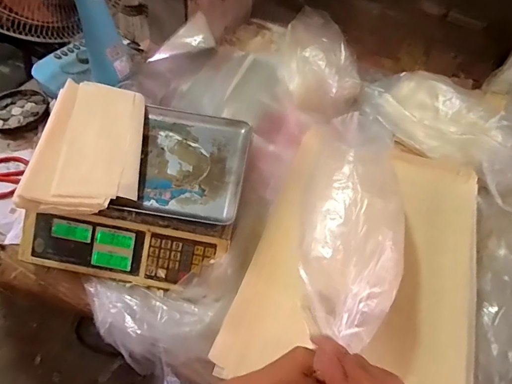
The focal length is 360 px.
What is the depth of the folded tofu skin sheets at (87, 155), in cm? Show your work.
Edge pixels: (70, 79), (70, 214)
True size ~ 22.1 cm
Size in the image = 214 - 79 = 135 px
Depth = focal length * true size / size in the image = 360 * 22.1 / 135 = 58.9 cm
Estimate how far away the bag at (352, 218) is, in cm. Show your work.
Edge pixels: (364, 116), (348, 351)
True size ~ 32.7 cm
Size in the image = sqrt((364 - 348)**2 + (351 - 116)**2) = 236 px
Depth = focal length * true size / size in the image = 360 * 32.7 / 236 = 49.9 cm
